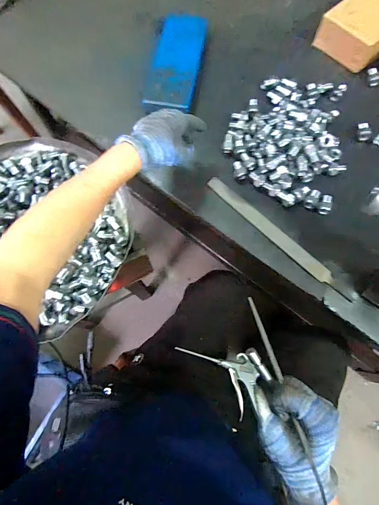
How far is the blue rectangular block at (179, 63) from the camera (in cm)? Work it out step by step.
Edge pixels: (186, 15), (165, 107)
True size: about 19.2 cm
Size in pixels = sqrt((186 - 165)^2 + (107 - 15)^2) = 94 px
Focal length: about 280 px
Depth = focal length * true size / size in pixels = 280 * 19.2 / 94 = 57.2 cm
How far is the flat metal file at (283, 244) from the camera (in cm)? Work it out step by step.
Edge pixels: (209, 180), (353, 299)
True size: about 31.4 cm
Size in pixels = sqrt((353 - 209)^2 + (299 - 180)^2) = 187 px
Depth = focal length * true size / size in pixels = 280 * 31.4 / 187 = 47.0 cm
